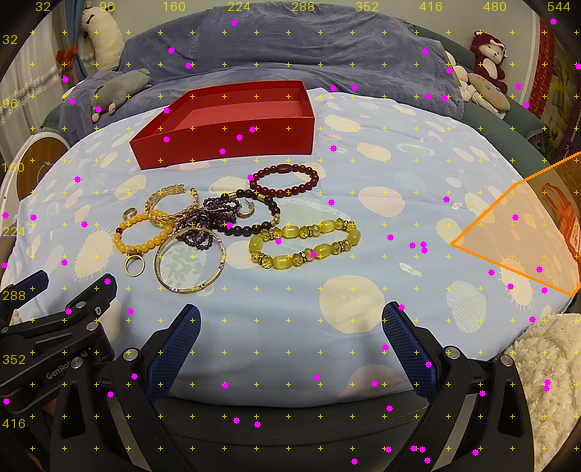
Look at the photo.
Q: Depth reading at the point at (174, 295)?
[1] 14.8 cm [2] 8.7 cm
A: 1
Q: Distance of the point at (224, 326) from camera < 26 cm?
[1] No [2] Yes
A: 2
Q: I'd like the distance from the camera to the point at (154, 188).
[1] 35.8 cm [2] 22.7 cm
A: 2
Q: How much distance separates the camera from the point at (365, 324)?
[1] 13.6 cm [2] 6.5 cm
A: 1
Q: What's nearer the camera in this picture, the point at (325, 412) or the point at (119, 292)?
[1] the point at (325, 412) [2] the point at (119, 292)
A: 1
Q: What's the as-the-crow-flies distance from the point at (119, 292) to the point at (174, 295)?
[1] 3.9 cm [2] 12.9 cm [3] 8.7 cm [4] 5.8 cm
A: 4
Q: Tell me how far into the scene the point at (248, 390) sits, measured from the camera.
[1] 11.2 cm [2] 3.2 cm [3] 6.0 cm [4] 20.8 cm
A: 1
